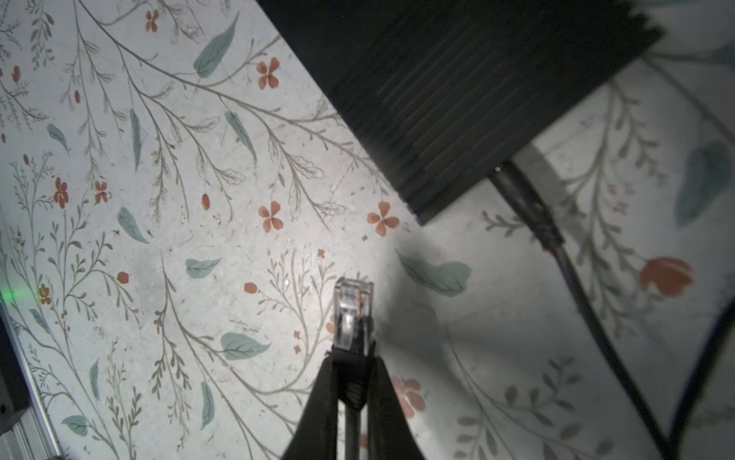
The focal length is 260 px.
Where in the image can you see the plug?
(354,311)

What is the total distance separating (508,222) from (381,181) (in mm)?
48

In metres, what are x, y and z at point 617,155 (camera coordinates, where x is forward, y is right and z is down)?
(0.080, 0.081, -0.020)

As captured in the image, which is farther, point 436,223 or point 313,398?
point 436,223

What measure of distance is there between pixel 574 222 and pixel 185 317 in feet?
0.608

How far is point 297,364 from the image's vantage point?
12.3cm

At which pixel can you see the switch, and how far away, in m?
(458,100), 0.070 m

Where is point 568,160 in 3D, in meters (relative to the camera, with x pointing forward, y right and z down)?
(0.084, 0.070, -0.020)

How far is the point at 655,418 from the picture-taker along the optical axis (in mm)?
79

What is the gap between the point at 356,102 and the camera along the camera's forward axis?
80 mm

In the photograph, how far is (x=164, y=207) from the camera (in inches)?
5.82

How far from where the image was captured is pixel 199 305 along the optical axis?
143mm

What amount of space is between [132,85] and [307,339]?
170 mm

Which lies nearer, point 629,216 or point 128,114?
point 629,216

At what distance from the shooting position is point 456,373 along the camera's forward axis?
3.85 inches

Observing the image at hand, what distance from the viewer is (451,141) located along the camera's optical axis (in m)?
0.071

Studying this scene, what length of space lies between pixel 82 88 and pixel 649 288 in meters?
0.301

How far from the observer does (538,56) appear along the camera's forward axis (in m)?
0.064

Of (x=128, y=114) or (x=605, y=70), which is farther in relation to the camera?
(x=128, y=114)

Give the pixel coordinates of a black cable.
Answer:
(557, 251)
